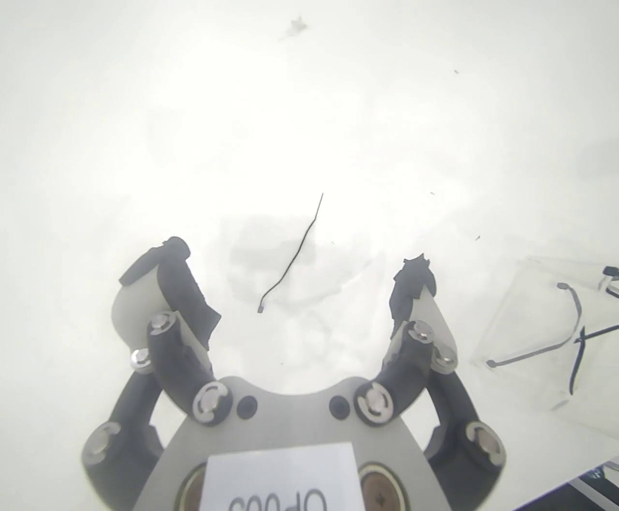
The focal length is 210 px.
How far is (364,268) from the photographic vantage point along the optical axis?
0.157 meters

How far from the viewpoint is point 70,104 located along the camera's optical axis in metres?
0.138

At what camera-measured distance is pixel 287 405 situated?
0.056 m

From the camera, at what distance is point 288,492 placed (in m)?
0.044

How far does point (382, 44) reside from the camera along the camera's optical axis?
0.447 feet

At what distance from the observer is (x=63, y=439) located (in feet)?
0.565

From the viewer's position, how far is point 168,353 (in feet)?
0.222

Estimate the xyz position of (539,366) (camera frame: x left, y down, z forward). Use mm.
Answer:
(-190, 88, 169)

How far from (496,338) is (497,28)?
0.692ft

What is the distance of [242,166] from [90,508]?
310 millimetres

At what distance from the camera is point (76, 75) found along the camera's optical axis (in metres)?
0.136

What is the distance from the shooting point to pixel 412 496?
45mm

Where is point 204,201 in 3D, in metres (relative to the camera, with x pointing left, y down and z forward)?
(0.064, -0.036, 0.148)

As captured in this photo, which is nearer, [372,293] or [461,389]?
[461,389]

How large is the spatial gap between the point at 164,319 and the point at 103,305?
0.126m

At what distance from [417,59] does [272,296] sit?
184 mm

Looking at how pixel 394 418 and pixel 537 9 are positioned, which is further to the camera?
pixel 537 9

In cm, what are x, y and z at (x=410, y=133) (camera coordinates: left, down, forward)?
(-7.5, -8.0, 14.4)

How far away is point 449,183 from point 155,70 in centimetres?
20.6

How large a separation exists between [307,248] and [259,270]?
0.124ft

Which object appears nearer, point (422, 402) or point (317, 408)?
point (317, 408)
